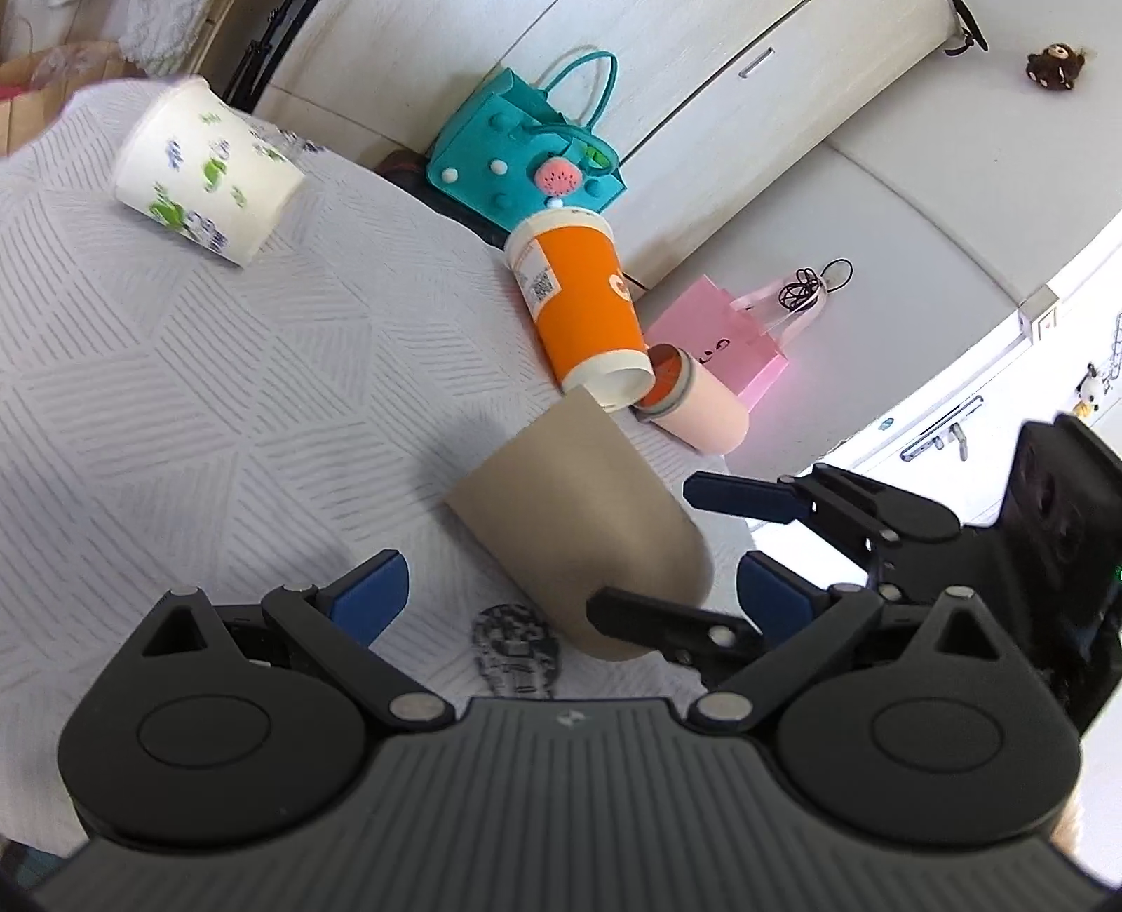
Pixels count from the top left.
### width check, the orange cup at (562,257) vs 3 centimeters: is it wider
yes

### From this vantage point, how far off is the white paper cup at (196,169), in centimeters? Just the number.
15.1

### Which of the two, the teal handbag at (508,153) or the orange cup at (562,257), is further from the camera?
teal handbag

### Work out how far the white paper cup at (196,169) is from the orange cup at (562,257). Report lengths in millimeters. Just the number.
240

